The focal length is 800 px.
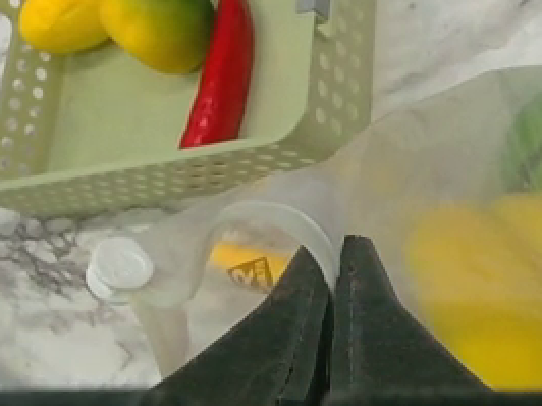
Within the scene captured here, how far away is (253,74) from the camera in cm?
50.0

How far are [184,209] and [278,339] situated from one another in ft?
1.345

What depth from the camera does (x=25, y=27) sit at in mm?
570

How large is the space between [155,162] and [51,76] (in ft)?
0.751

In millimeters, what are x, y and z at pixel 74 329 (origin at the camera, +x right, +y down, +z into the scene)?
(-125, 80, 540)

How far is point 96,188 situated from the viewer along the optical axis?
0.484 meters

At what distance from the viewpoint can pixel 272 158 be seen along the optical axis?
0.404m

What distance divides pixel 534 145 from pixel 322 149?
10.7cm

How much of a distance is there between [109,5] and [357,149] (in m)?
0.193

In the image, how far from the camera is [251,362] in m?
0.090

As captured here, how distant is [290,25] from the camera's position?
19.42 inches

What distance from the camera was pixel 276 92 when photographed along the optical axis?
0.486m

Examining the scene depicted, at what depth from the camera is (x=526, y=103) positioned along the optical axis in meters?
0.368

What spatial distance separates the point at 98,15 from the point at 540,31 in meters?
0.300

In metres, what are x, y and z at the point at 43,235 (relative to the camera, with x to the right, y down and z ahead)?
(-0.157, 0.022, 0.585)

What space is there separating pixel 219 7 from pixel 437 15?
14.3cm

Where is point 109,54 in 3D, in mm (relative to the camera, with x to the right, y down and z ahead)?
(-116, -108, 592)

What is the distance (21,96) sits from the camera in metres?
0.588
